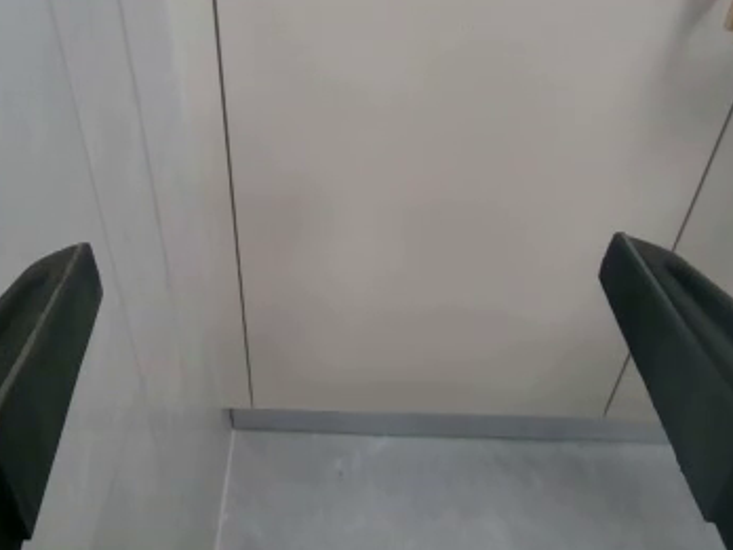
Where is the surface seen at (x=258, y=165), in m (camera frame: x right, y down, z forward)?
(-0.091, -0.091, 0.568)

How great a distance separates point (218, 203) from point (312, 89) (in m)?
0.134

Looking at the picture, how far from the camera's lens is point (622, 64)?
0.532 metres

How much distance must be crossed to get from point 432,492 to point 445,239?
34.8cm

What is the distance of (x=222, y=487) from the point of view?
783 mm

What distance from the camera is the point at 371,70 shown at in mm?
522

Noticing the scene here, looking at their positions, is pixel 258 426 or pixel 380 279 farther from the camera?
pixel 258 426

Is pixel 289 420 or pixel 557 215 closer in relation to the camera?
pixel 557 215

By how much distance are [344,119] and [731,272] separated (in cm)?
39.8

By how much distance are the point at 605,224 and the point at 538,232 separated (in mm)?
58

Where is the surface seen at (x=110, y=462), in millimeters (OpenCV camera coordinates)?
(-147, 108, 380)

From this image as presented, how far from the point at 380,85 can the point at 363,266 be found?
0.179 meters

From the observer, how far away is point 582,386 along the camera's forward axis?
2.507 feet

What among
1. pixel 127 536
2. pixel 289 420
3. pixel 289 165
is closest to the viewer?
pixel 127 536

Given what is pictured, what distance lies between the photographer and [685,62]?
534 millimetres

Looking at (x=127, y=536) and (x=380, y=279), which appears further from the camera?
(x=380, y=279)

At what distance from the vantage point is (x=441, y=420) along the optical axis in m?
0.867

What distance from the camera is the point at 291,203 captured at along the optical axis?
0.595 metres

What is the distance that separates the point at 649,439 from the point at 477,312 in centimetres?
35.4

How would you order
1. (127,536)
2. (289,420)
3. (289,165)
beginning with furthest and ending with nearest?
1. (289,420)
2. (289,165)
3. (127,536)

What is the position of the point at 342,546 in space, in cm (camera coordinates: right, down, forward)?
(-2.8, 30.6, 76.4)

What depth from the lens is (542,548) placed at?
0.780 meters

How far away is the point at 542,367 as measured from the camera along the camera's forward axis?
29.32 inches
